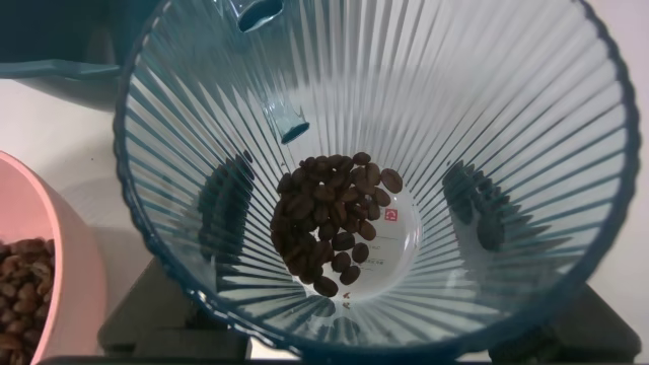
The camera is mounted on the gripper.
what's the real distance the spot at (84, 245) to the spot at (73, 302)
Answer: 1.0 inches
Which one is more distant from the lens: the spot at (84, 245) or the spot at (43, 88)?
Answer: the spot at (43, 88)
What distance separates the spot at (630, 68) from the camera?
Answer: 9.6 inches
